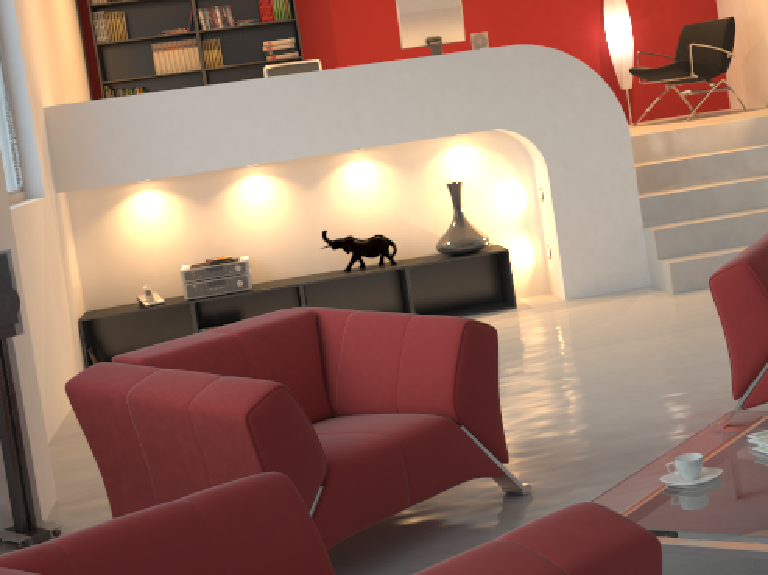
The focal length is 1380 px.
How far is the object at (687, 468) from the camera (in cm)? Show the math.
Opposite edges: (660, 478), (722, 468)
True size ≈ 17.6 cm
Apparent size = sqrt((722 - 660)^2 + (478 - 468)^2) = 63 px
Depth = focal length * true size / apparent size = 1380 * 17.6 / 63 = 385.5 cm
